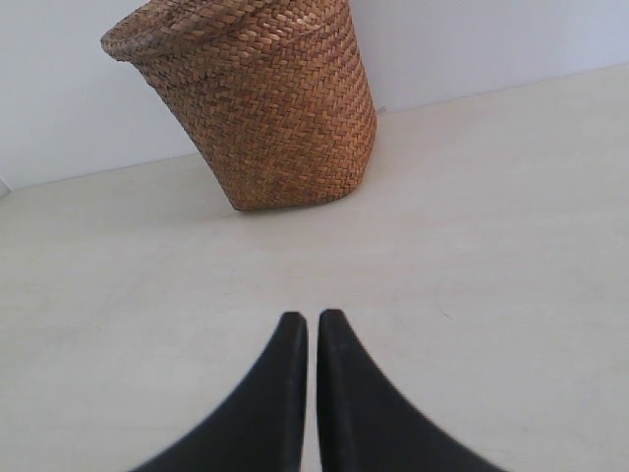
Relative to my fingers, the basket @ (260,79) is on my left.
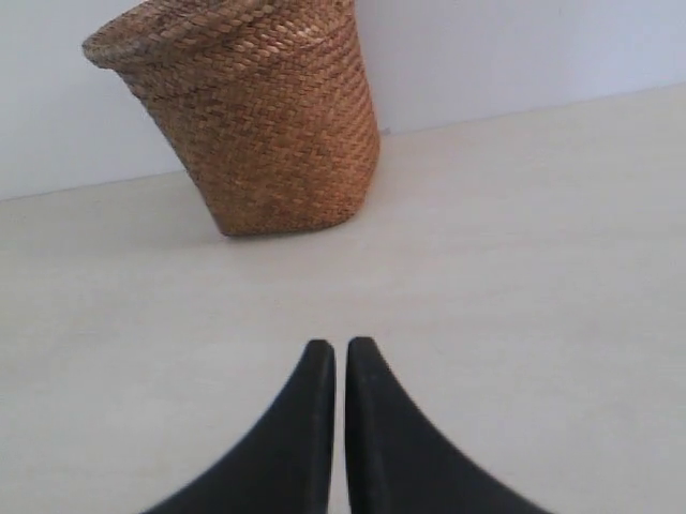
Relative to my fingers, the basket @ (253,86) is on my left.
